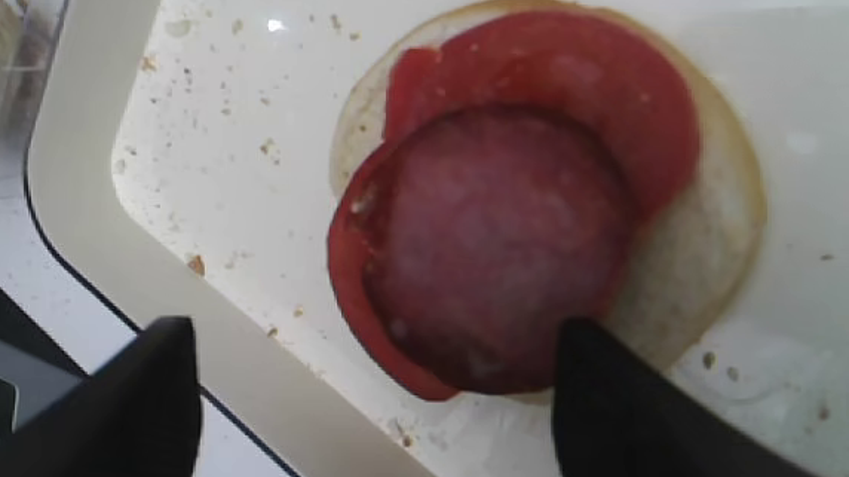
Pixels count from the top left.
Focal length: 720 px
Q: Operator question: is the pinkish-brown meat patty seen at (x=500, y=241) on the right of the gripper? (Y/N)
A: Y
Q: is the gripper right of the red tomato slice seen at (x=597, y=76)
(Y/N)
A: N
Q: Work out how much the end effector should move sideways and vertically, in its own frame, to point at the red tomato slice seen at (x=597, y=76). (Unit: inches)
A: right 1.6 in / up 1.6 in
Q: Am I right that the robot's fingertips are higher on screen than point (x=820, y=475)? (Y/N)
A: Y
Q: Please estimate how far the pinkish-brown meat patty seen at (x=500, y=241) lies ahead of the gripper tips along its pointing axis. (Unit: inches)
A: 0.9 in
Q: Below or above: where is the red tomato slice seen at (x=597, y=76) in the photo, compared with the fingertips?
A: above
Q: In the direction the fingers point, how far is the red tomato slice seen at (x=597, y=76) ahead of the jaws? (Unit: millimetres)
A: 33 mm
